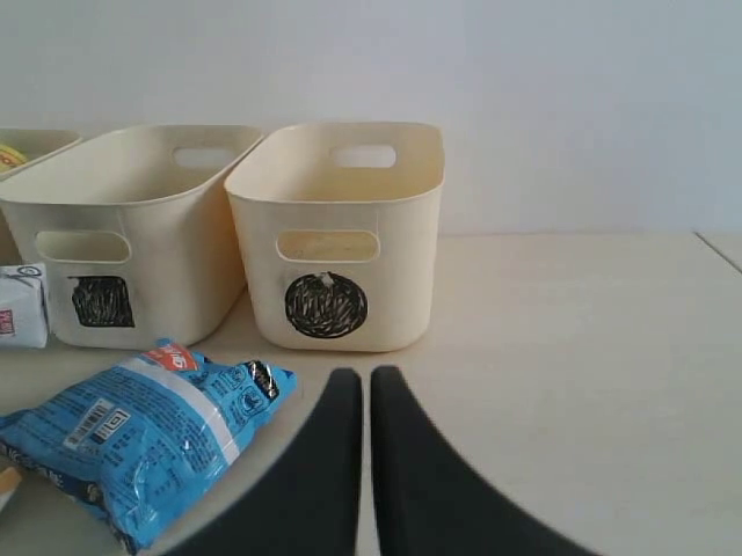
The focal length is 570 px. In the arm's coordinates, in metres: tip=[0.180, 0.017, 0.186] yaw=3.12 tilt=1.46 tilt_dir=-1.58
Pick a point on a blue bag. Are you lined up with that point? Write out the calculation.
Blue bag: pixel (137, 439)
Going straight down, the gripper lands: below the image
Gap right in the image ≈ -0.135 m
Gap up in the image ≈ 0.155 m
Image right, in the arm's axes = (cos(yaw), sin(yaw)) = (cos(3.12), sin(3.12)) = (-1.000, 0.022)
Image up, in the arm's axes = (-sin(yaw), cos(yaw)) = (-0.022, -1.000)
Move = gap right × image right + gap up × image up = -0.135 × (-1.000, 0.022) + 0.155 × (-0.022, -1.000) = (0.132, -0.158) m
New position = tip + move = (0.180, 0.017) + (0.132, -0.158) = (0.312, -0.141) m
Length of the move = √(0.132² + (-0.158)²) = 0.206 m
Lined up (within 0.02 m)? 0.206 ≥ 0.02, so no
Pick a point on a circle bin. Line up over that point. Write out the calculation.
Circle bin: pixel (318, 231)
Going straight down, the gripper lands: below the image
Gap right in the image ≈ -0.038 m
Gap up in the image ≈ 0.296 m
Image right, in the arm's axes = (cos(yaw), sin(yaw)) = (cos(3.12), sin(3.12)) = (-1.000, 0.022)
Image up, in the arm's axes = (-sin(yaw), cos(yaw)) = (-0.022, -1.000)
Move = gap right × image right + gap up × image up = -0.038 × (-1.000, 0.022) + 0.296 × (-0.022, -1.000) = (0.031, -0.297) m
New position = tip + move = (0.180, 0.017) + (0.031, -0.297) = (0.211, -0.280) m
Length of the move = √(0.031² + (-0.297)²) = 0.299 m
Lined up before the move (within 0.02 m)? 0.299 ≥ 0.02, so no
